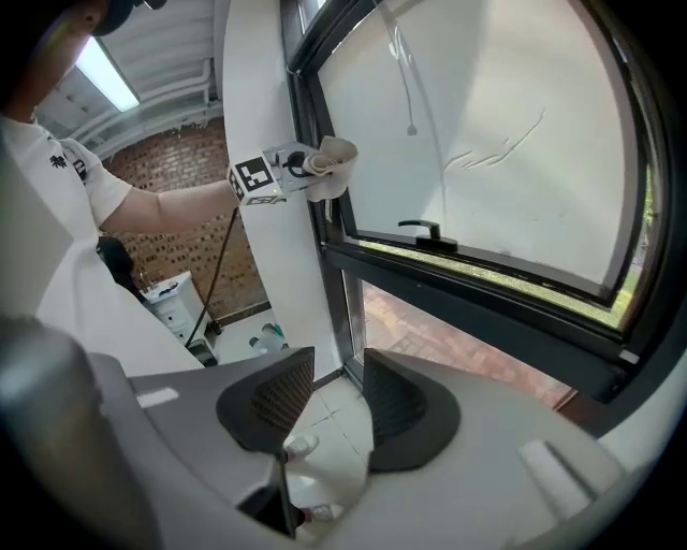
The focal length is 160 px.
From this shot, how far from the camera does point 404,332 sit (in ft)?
4.324

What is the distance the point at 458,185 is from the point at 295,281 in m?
0.661

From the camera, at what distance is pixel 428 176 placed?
0.322 m

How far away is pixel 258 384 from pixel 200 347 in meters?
1.690

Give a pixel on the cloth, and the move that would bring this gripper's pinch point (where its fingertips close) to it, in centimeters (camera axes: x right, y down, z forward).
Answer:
(331,163), offset (-0.9, -24.8, 15.8)

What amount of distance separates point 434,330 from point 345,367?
0.850m

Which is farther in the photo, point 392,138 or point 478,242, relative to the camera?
point 392,138

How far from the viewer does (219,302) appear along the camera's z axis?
1.550 meters

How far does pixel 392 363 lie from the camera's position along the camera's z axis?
0.082 m

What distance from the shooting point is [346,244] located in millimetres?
538

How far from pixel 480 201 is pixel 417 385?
0.365 metres

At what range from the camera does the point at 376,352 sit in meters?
0.097

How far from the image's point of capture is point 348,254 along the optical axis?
50.7cm

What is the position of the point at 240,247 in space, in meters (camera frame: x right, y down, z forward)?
(-1.043, -0.244, 1.548)

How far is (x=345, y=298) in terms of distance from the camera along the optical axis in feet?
2.655

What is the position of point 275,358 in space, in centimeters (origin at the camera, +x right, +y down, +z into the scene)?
(-3.8, 5.2, 8.5)

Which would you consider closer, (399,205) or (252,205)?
(399,205)
